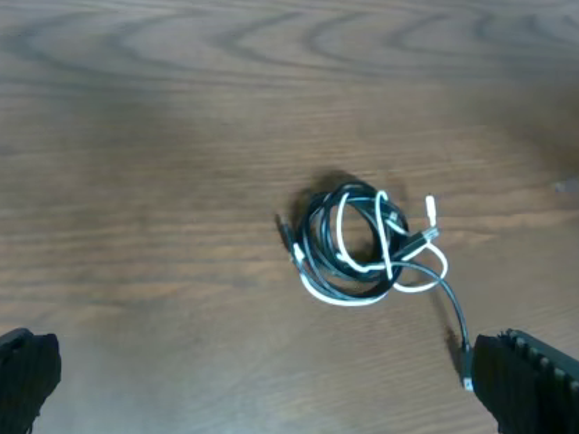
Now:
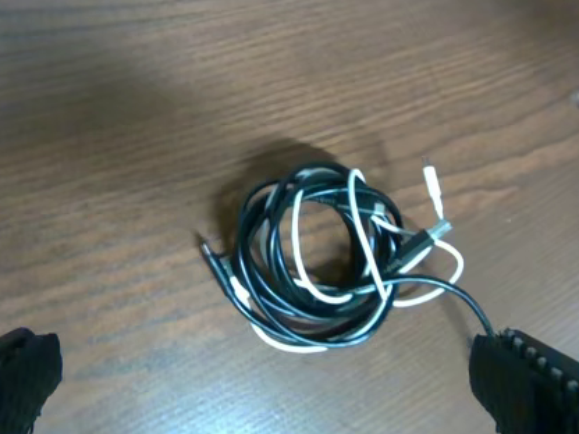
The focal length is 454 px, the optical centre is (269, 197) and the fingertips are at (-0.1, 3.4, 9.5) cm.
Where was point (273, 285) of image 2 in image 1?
[322, 251]
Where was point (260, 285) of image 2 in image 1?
[314, 250]
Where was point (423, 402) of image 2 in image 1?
[409, 361]
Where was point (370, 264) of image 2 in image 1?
[384, 252]
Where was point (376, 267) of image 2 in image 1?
[388, 254]
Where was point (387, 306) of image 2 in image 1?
[392, 286]
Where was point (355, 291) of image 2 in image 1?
[372, 266]
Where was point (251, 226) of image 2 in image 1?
[312, 212]
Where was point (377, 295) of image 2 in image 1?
[386, 273]
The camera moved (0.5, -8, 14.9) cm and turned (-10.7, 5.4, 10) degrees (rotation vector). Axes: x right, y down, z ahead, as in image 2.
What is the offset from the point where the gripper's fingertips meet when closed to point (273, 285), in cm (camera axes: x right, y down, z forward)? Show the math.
Match in image 1: (322, 251)
Lens distortion: small
Corrected for the turn = (322, 251) rotated by (10.7, -5.4, -10) degrees = (280, 160)
Parallax in y = 160 − 285 = -125 px
Pixels from centre = 160 − 197 = -37 px
Depth = (focal length × move down − pixels from centre × move ahead) ÷ parallax = (454 × (-8) − (-37) × 14.9) ÷ (-125) = (-3632 − (-551.3)) ÷ (-125) = -3080.7 ÷ (-125) = 24.6 cm
Right of the camera = (x − centre x) × depth ÷ focal length = (273 − 269) × 24.6 ÷ 454 = 0.2 cm
Down from the camera = (y − centre y) × depth ÷ focal length = (285 − 197) × 24.6 ÷ 454 = 4.8 cm
From the fingertips = (right, down, depth) − fingertips = (0.2, 4.8, 24.6) − (-0.1, 3.4, 9.5) = (0.3, 1.4, 15.1) cm
Between the fingers? no
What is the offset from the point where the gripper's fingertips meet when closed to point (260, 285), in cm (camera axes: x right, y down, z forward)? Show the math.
Match in image 1: (314, 250)
Lens distortion: small
Corrected for the turn = (314, 250) rotated by (10.7, -5.4, -10) degrees = (272, 160)
Parallax in y = 160 − 285 = -125 px
Pixels from centre = 160 − 197 = -37 px
Depth = (focal length × move down − pixels from centre × move ahead) ÷ parallax = (454 × (-8) − (-37) × 14.9) ÷ (-125) = (-3632 − (-551.3)) ÷ (-125) = -3080.7 ÷ (-125) = 24.6 cm
Right of the camera = (x − centre x) × depth ÷ focal length = (260 − 269) × 24.6 ÷ 454 = -0.5 cm
Down from the camera = (y − centre y) × depth ÷ focal length = (285 − 197) × 24.6 ÷ 454 = 4.8 cm
From the fingertips = (right, down, depth) − fingertips = (-0.5, 4.8, 24.6) − (-0.1, 3.4, 9.5) = (-0.4, 1.4, 15.1) cm
Between the fingers? no
